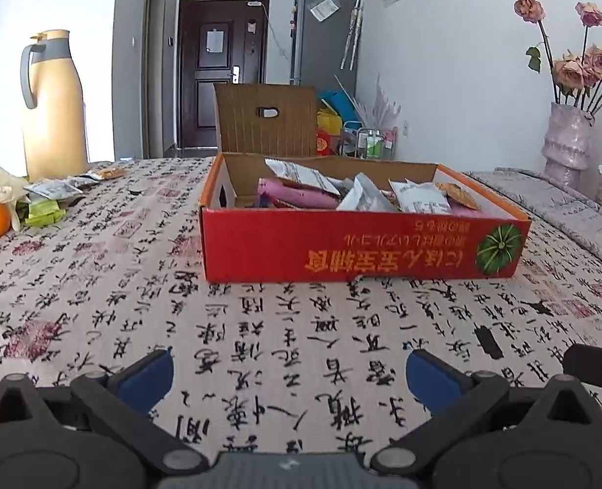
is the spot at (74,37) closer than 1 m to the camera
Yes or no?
No
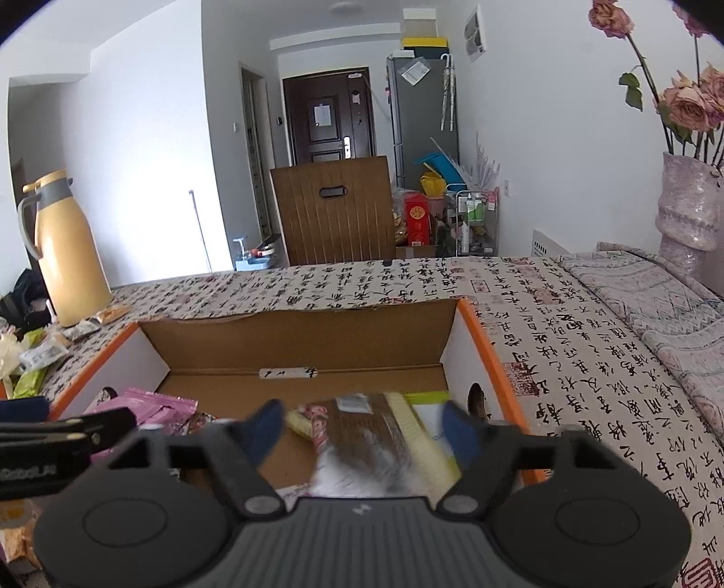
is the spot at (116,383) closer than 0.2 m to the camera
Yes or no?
No
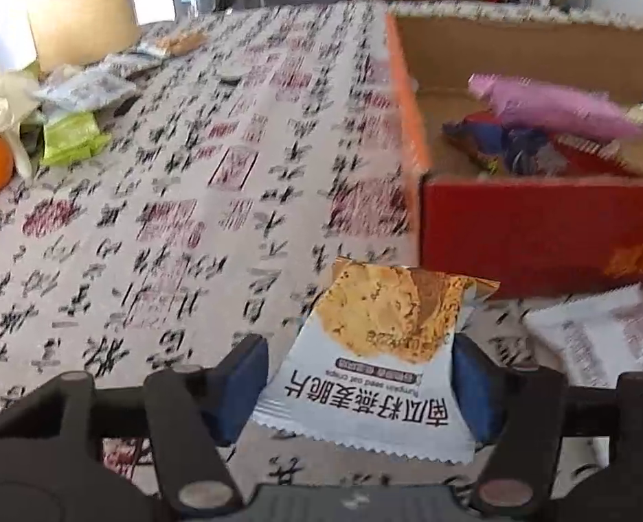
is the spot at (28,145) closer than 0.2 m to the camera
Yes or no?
No
